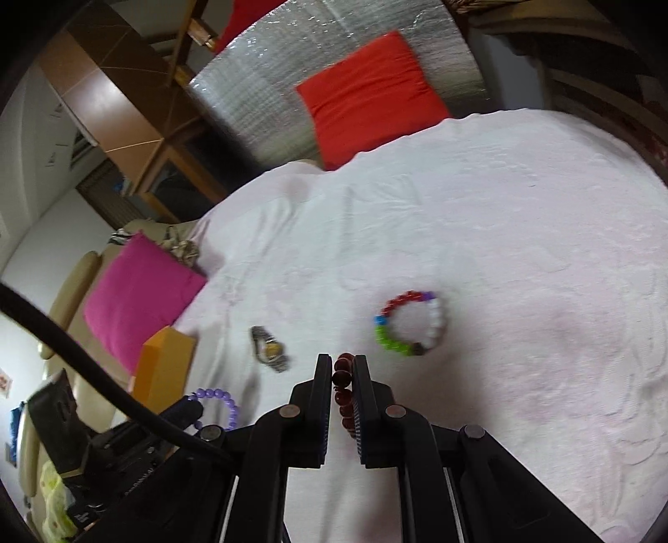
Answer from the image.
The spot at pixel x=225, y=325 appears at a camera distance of 41.0 centimeters.
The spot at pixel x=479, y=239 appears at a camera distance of 22.6 centimeters.
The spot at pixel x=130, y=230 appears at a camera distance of 86.8 centimeters.
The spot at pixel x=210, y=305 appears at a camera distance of 50.2 centimeters.
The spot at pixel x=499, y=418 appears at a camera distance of 13.4 centimeters.
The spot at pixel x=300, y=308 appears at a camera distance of 31.4 centimeters.
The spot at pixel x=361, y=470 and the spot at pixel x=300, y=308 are 20.2 centimeters apart.
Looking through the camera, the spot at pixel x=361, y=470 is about 16.3 centimeters away.
